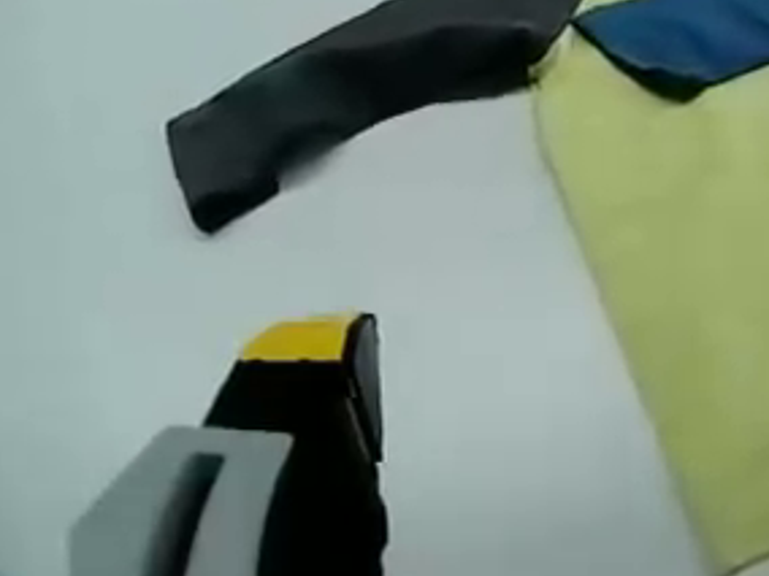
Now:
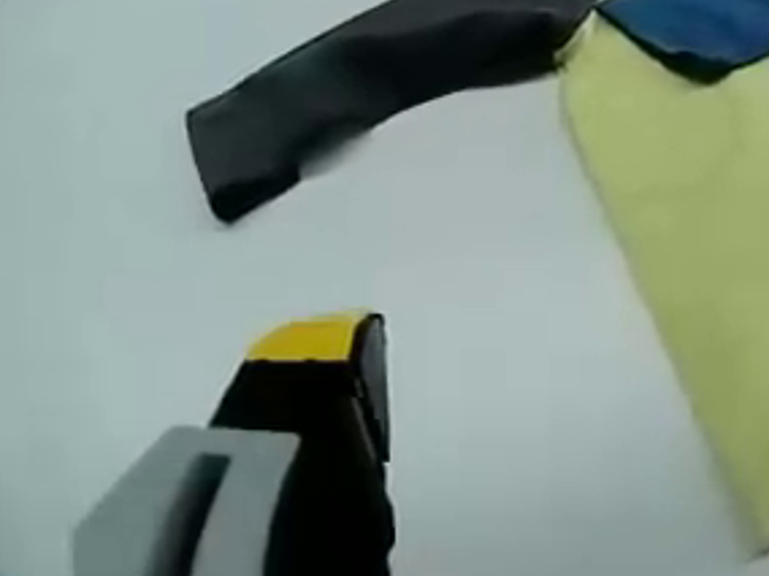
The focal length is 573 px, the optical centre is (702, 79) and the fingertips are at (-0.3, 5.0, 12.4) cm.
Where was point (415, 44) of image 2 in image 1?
[391, 56]
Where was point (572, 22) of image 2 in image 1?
[548, 37]
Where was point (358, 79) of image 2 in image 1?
[336, 90]
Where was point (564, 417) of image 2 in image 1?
[535, 434]
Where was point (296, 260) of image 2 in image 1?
[278, 270]
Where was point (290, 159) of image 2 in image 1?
[268, 170]
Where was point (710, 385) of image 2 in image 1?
[677, 405]
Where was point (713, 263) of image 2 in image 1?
[684, 283]
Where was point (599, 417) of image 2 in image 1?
[568, 436]
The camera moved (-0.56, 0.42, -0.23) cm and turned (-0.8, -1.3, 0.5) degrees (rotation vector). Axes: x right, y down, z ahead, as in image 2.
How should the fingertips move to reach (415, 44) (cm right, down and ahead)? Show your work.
Match in image 1: (391, 56)
Lens distortion: too large to triangulate
Depth ≈ 27.1 cm
Right of the camera ≈ -14.9 cm
Down from the camera ≈ -1.8 cm
Offset = (right, down, depth) − fingertips = (-14.9, -1.8, 27.1) − (-0.3, 5.0, 12.4) = (-14.6, -6.8, 14.7) cm
Would closing now pinch that exact spot? no
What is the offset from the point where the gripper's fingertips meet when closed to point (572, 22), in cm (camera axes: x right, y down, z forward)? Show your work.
Match in image 1: (548, 37)
Lens distortion: too large to triangulate
Depth ≈ 30.4 cm
Right of the camera = (x − centre x) × depth / focal length = (572 − 702) × 30.4 / 573 = -6.9 cm
Down from the camera = (y − centre y) × depth / focal length = (22 − 79) × 30.4 / 573 = -3.0 cm
Offset = (right, down, depth) − fingertips = (-6.9, -3.0, 30.4) − (-0.3, 5.0, 12.4) = (-6.6, -8.0, 18.0) cm
Would closing now pinch that exact spot? no
